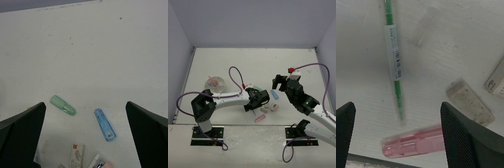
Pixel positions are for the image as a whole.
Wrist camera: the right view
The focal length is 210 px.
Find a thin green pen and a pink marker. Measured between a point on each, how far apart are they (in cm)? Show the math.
Thin green pen: pixel (393, 49), depth ≈ 17.7 cm
Pink marker: pixel (414, 147), depth ≈ 21.8 cm
Offset in the image plane ≈ 9.8 cm
Depth offset = 21.8 - 17.7 = 4.1 cm
Distance = √(offset in the image plane² + depth offset²) = √(9.8² + 4.1²) = 10.6 cm
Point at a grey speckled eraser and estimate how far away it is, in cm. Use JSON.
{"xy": [470, 102], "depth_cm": 19.6}
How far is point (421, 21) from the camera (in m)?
0.168
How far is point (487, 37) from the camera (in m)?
0.177
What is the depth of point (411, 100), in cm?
20.1
